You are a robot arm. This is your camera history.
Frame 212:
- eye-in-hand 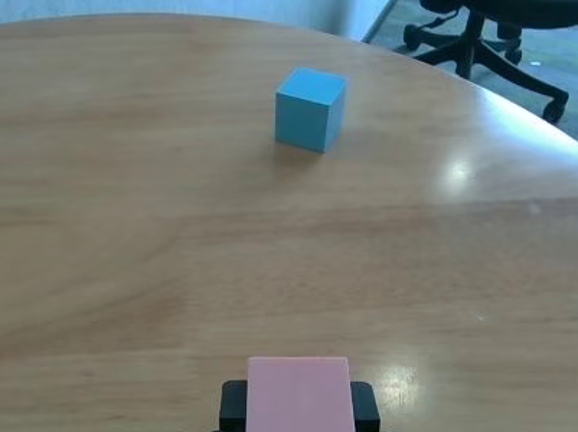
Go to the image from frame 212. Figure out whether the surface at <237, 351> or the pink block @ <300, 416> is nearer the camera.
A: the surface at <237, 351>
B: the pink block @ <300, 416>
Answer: B: the pink block @ <300, 416>
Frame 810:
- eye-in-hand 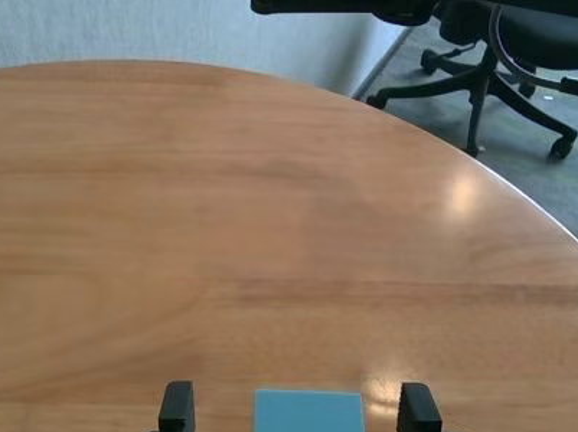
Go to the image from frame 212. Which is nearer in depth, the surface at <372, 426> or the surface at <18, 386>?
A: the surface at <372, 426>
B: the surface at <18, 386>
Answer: A: the surface at <372, 426>
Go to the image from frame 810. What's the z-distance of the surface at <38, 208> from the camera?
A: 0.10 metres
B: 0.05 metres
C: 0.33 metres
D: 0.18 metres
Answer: C: 0.33 metres
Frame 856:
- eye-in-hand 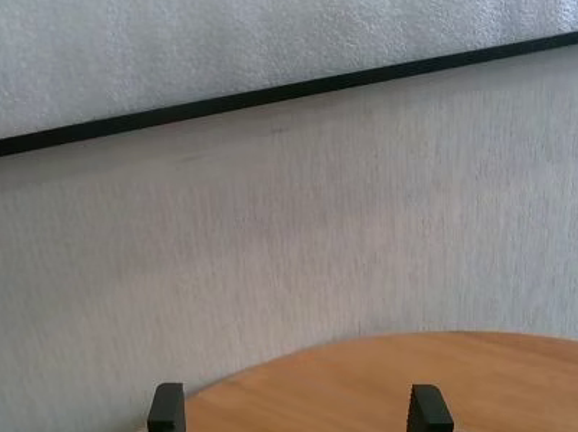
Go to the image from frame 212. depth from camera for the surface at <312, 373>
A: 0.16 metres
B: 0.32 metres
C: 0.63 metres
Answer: A: 0.16 metres
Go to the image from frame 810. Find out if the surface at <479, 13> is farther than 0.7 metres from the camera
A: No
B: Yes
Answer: B: Yes
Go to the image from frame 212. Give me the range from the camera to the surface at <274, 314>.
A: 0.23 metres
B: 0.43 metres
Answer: A: 0.23 metres
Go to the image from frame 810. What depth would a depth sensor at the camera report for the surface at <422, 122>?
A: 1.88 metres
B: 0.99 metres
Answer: A: 1.88 metres
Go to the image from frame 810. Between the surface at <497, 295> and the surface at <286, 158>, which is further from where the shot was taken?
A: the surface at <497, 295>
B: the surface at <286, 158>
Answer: B: the surface at <286, 158>
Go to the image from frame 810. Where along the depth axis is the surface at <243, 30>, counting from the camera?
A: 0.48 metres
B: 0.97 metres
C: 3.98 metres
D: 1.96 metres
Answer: B: 0.97 metres
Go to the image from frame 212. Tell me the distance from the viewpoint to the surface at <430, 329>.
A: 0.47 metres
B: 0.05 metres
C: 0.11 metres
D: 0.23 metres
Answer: D: 0.23 metres
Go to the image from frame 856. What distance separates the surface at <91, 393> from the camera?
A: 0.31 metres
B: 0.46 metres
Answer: B: 0.46 metres
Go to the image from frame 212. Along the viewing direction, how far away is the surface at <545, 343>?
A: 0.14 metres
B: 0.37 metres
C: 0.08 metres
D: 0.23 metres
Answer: D: 0.23 metres
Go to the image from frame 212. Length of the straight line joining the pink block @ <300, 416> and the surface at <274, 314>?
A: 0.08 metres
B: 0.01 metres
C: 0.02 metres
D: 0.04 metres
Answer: A: 0.08 metres
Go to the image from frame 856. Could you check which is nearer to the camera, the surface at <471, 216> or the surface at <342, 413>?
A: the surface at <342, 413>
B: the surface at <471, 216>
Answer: A: the surface at <342, 413>
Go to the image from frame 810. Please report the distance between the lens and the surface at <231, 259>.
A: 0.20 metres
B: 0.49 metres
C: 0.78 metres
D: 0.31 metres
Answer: D: 0.31 metres
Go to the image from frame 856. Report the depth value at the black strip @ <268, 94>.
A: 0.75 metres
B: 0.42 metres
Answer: B: 0.42 metres
